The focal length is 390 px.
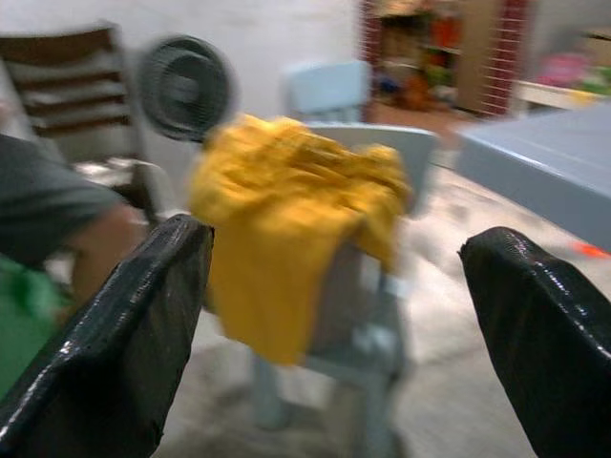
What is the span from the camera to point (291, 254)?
0.551m

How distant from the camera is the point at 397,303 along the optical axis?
0.866m

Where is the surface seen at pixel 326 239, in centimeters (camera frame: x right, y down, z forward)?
(3.1, 2.0, 55.8)

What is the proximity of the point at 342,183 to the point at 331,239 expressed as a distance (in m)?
0.129

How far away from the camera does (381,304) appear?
2.825 feet

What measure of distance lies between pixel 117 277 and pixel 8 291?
3.540 feet

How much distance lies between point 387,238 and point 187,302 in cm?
56.2

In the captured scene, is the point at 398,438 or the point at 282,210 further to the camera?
the point at 398,438

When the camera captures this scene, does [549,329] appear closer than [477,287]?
Yes

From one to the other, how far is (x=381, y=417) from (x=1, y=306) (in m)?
0.872

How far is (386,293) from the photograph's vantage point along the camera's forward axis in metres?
0.890

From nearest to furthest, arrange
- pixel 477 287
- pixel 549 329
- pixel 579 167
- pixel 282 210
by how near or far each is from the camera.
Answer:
pixel 549 329 < pixel 477 287 < pixel 579 167 < pixel 282 210

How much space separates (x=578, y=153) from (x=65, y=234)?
0.925 m

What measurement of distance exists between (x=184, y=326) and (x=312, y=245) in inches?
18.46

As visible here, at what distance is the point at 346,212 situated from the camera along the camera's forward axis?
60.0 cm

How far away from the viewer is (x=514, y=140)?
0.370 meters

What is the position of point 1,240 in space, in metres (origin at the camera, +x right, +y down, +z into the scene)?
(-0.655, 0.034, 0.829)

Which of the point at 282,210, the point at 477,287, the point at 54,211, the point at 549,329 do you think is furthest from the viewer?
the point at 54,211

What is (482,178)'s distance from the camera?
1.255 ft

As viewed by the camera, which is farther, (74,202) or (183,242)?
(74,202)

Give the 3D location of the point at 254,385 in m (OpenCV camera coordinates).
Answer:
(-0.118, 0.369, 0.890)

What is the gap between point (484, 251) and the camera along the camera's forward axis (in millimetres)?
92

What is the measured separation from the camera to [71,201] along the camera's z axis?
2.761ft
